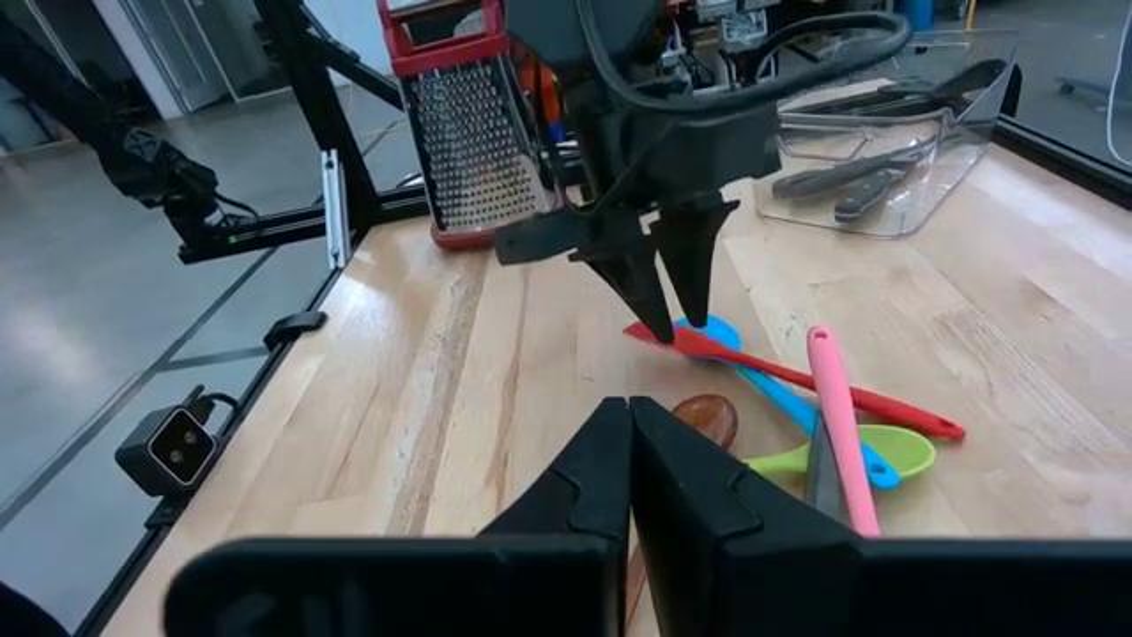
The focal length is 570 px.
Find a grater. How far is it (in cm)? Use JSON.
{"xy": [466, 107], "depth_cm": 58.2}
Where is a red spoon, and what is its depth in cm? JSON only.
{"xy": [694, 344], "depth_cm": 40.6}
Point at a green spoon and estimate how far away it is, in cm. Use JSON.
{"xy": [897, 443], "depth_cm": 30.3}
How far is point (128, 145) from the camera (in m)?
0.688
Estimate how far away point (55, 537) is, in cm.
173.7
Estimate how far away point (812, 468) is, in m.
0.297
